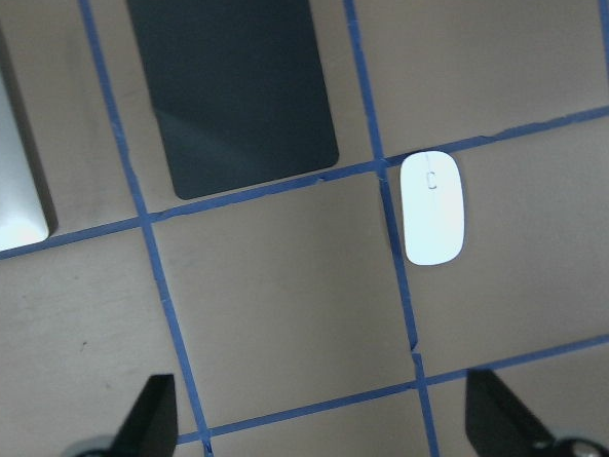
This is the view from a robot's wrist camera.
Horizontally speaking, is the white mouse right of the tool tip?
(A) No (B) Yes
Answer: B
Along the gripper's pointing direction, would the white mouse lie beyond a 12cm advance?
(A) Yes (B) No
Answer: A
